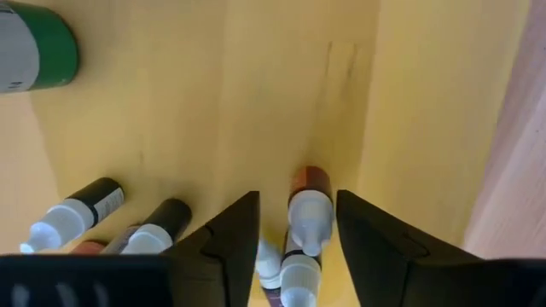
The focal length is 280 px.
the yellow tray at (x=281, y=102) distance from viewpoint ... 123 mm
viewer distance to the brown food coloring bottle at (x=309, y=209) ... 97 mm
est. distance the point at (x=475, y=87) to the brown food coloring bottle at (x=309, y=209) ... 85 mm
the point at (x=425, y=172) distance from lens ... 126 mm
